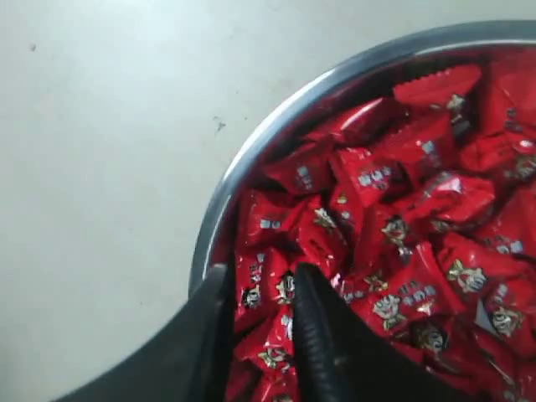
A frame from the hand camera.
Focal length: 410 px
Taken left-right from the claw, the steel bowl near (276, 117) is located 0.2 inches right.
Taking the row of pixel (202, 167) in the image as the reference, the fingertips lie below it.
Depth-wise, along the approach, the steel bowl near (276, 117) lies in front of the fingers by 2.6 inches.
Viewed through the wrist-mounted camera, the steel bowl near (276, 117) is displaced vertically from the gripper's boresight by 1.5 inches up.
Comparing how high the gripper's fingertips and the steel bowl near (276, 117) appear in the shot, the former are lower.
